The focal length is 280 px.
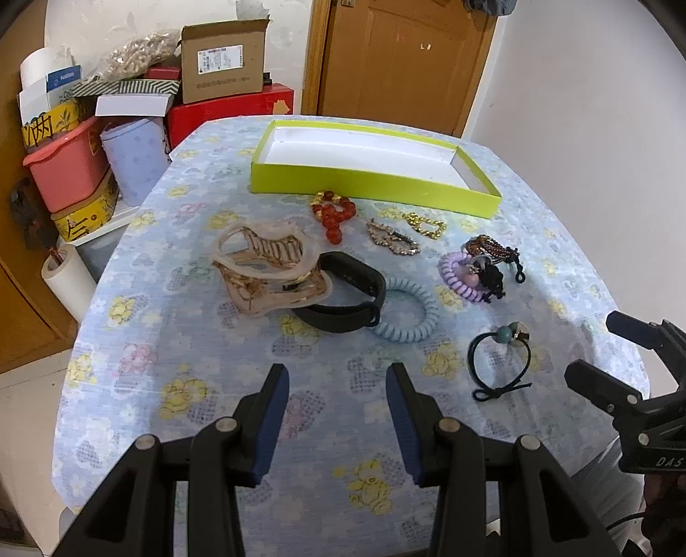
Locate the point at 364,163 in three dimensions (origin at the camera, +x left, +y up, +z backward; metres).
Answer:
(-0.028, 0.148, -0.340)

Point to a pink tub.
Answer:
[65,170]

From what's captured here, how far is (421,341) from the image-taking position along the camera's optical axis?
17.9 centimetres

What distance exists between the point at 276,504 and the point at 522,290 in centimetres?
26.2

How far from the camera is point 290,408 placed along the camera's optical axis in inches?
5.46

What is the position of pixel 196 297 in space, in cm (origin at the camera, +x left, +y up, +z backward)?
(10.2, -1.2, -17.6)

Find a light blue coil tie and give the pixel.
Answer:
[409,312]

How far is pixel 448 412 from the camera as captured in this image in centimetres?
14.7

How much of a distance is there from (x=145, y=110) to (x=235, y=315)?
0.694m

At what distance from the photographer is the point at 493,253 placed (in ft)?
0.802

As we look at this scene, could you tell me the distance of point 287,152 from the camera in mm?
341

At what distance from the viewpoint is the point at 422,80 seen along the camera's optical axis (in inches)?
39.24

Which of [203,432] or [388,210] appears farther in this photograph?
[388,210]

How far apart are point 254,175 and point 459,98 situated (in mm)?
1394

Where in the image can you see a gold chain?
[425,225]

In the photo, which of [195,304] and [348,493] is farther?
[195,304]

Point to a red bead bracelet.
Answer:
(335, 212)

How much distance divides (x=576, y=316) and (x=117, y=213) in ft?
3.372

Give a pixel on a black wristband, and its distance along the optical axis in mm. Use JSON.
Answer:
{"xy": [344, 295], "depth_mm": 196}

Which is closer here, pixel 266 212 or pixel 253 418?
pixel 253 418

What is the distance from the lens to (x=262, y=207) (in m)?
0.252

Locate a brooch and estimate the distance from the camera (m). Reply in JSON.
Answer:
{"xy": [392, 240], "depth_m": 0.243}

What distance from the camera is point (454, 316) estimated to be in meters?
0.197
